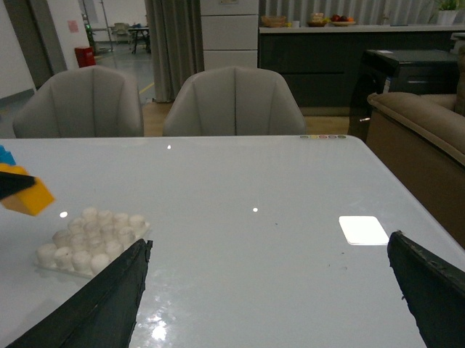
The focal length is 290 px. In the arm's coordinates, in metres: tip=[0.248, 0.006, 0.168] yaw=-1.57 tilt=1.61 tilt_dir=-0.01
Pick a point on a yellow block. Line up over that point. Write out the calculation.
Yellow block: at (27, 198)
Going straight down, the gripper lands: below the image
Error right in the image ≈ -0.244 m
Error up in the image ≈ 0.198 m
Image right, in the arm's axes = (cos(yaw), sin(yaw)) = (cos(-1.57), sin(-1.57)) = (0.001, -1.000)
Image up, in the arm's axes = (-sin(yaw), cos(yaw)) = (1.000, 0.001)
Move = error right · image right + error up · image up = -0.244 · (0.001, -1.000) + 0.198 · (1.000, 0.001) = (0.198, 0.244) m
New position = tip + move = (0.248, 0.006) + (0.198, 0.244) = (0.446, 0.250) m
Distance to move = √(0.198² + 0.244²) = 0.314 m
Already lined up (within 0.02 m)? 0.314 ≥ 0.02, so no
